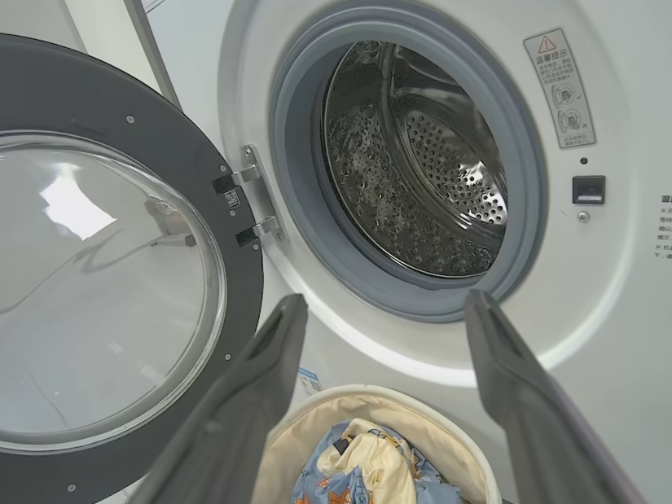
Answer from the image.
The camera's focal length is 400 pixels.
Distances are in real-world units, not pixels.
From the spot at pixel (63, 447) to the spot at pixel (652, 230) it is 24.2 in.
Between the spot at pixel (589, 6) and the spot at pixel (63, 447), the more distant from the lens is the spot at pixel (63, 447).
The range from the camera to the spot at pixel (68, 142) is 16.9 in.
From the lens, the spot at pixel (572, 66) is about 9.9 in away.
By my estimate, the spot at pixel (633, 131) is 9.2 in from the camera.
